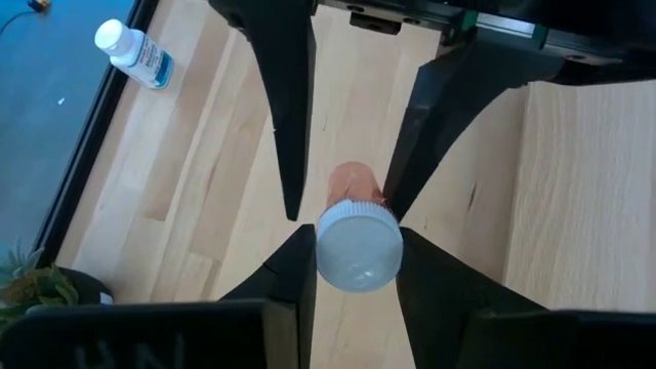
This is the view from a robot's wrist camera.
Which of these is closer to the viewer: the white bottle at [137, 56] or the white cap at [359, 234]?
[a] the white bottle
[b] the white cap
b
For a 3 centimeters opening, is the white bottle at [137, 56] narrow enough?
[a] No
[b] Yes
a
